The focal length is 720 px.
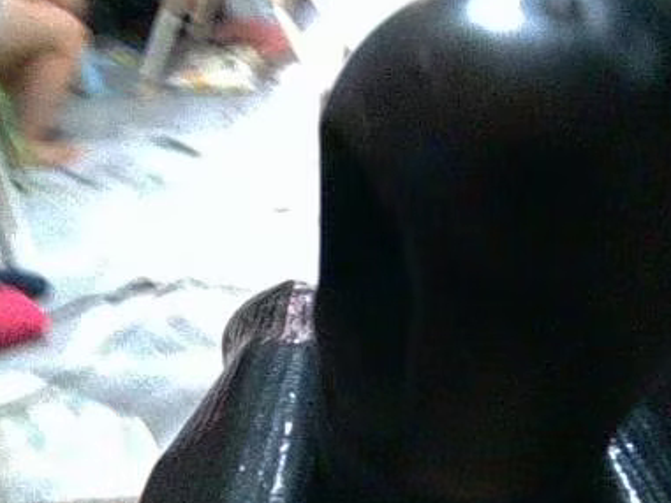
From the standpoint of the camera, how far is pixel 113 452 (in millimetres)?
1129

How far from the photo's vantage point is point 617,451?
61 mm

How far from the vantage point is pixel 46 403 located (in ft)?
4.025

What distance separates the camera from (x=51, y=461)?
3.664ft

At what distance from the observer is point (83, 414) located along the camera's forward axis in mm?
1203

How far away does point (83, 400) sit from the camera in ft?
4.040

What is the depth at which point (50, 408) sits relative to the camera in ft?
3.997

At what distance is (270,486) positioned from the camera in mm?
57

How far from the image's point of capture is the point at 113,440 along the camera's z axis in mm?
1151
